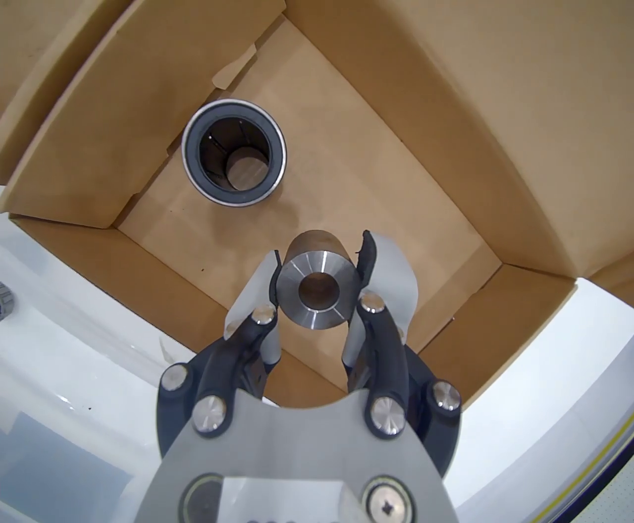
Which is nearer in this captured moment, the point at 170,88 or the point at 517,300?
the point at 170,88

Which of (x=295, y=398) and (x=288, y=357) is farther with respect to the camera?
(x=288, y=357)

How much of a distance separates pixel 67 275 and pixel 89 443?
185 millimetres

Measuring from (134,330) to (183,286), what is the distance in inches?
2.76

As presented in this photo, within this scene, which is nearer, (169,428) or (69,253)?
(169,428)

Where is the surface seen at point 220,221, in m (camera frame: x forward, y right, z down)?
(0.187, -0.070, -0.023)

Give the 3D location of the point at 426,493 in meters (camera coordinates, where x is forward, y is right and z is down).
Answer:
(0.044, 0.024, 0.050)

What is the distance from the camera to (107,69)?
0.11 metres

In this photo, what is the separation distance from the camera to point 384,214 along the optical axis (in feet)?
0.66

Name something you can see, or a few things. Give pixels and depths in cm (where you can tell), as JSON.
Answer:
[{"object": "dark hollow cylinder", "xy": [233, 150]}, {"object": "steel sleeve", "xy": [318, 291], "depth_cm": 10.9}]

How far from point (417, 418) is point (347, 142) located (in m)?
0.18

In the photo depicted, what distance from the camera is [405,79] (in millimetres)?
136

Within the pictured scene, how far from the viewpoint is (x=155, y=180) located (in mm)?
176

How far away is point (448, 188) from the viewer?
19.5 cm

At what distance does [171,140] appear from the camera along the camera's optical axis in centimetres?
16.4

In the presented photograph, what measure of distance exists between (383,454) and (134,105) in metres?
0.19

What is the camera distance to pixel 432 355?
8.80 inches

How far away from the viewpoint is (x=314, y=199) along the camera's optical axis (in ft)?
0.63
